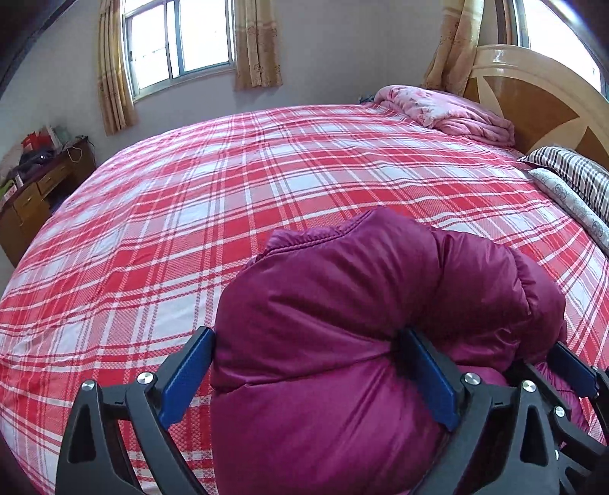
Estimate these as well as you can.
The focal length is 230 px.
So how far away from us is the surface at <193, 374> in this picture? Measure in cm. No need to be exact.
8
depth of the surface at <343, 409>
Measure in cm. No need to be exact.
7
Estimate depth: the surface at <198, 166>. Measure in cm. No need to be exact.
44
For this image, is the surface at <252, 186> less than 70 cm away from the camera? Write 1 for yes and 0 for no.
1
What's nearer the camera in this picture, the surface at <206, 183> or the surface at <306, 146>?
surface at <206, 183>
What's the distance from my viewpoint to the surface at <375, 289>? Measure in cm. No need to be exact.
9
